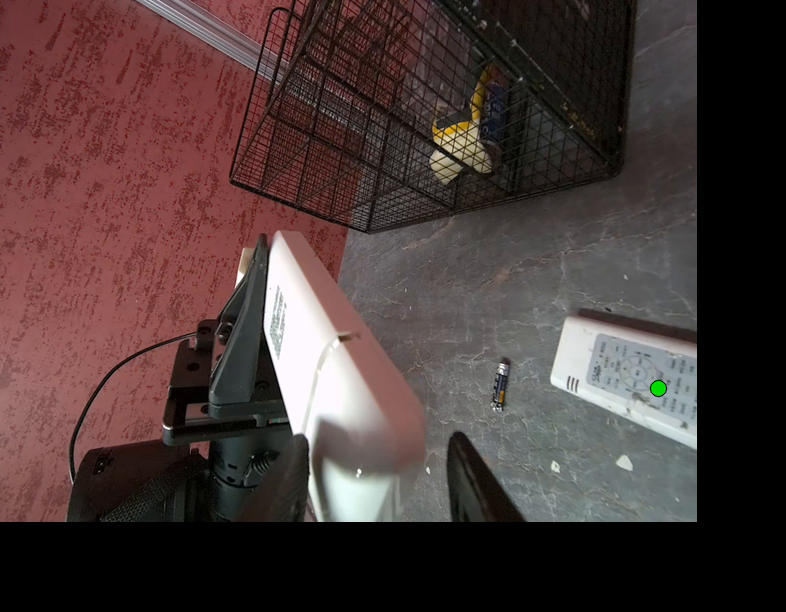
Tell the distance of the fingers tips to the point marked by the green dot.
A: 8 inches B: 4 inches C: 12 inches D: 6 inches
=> A: 8 inches
